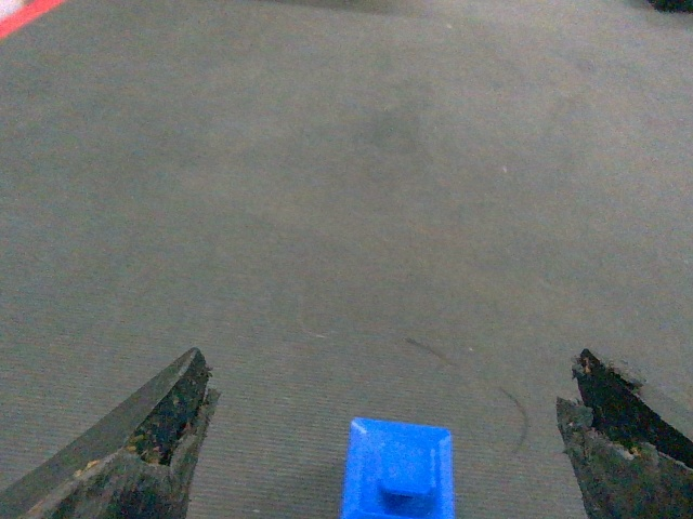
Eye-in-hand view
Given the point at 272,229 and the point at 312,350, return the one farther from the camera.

My answer is the point at 272,229.

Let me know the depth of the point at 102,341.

I'd estimate 11.6 inches.

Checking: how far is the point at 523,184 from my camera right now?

It's about 18.6 inches away.

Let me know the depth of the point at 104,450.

2.6 inches or so.

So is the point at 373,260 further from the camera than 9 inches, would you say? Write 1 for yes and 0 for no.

1

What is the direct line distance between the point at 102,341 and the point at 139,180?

Best guess: 7.3 inches.

